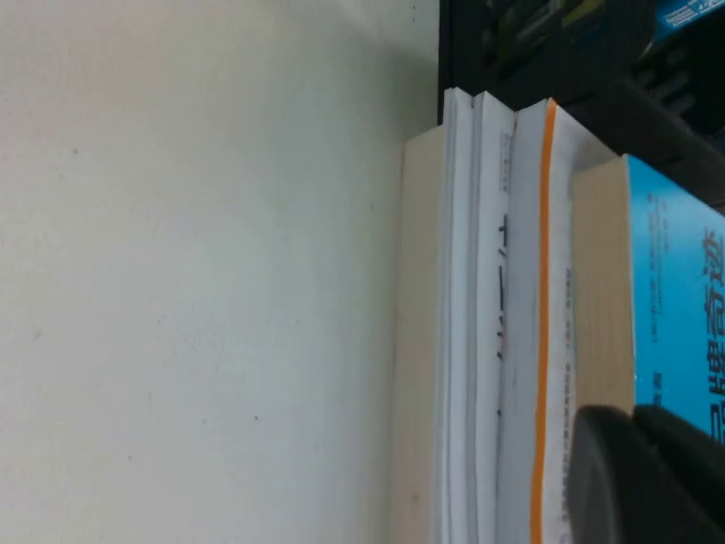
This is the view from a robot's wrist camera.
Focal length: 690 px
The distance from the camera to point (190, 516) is 23 centimeters.
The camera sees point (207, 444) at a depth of 24 centimeters.
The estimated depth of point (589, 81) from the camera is 28 centimeters.
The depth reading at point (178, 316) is 24 centimeters.
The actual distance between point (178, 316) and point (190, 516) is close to 7 centimeters.
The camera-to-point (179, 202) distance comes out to 25 centimeters.
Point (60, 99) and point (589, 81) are 20 centimeters apart.
